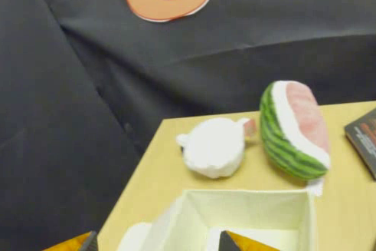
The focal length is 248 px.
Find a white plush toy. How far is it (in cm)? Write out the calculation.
Pixel: (214, 146)
Endpoints: (181, 148), (245, 148)
Size in pixels = 245 - 181 = 64 px
True size ≈ 14.8 cm
Depth = focal length × true size / size in pixels = 248 × 14.8 / 64 = 57.4 cm
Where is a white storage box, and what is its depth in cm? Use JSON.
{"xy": [203, 229], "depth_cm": 41.3}
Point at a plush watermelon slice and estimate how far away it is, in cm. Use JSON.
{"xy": [294, 128], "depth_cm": 44.1}
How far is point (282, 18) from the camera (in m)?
0.592
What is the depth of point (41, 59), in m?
0.767
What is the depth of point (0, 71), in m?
0.654
